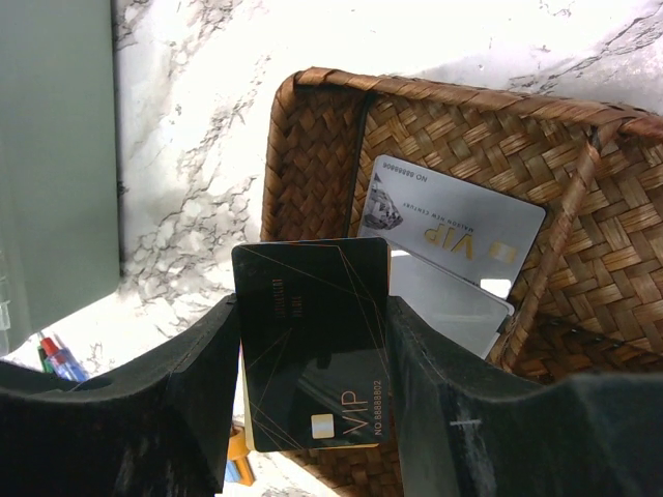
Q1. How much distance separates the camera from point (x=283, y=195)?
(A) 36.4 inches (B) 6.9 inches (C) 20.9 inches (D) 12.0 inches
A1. B

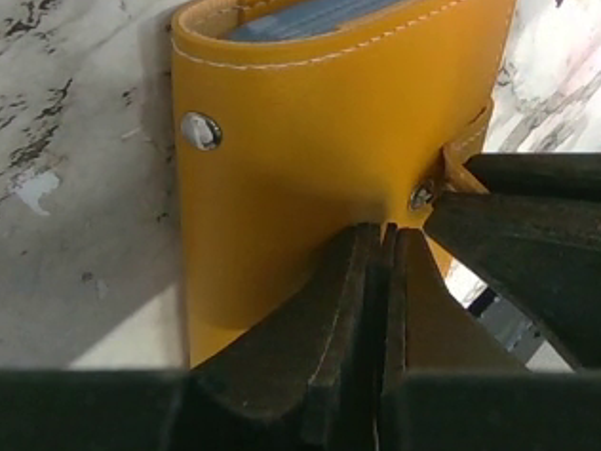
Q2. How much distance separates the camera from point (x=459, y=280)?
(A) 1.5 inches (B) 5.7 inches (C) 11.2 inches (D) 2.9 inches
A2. C

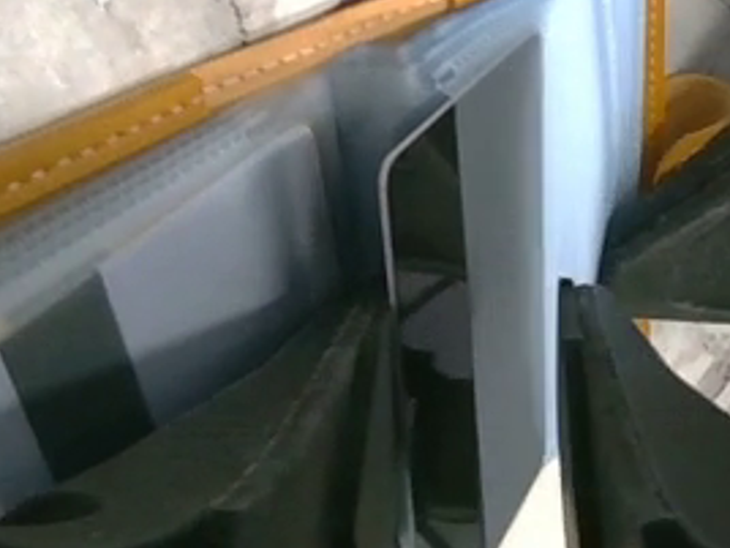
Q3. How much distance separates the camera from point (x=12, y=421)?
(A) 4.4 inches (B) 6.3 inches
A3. A

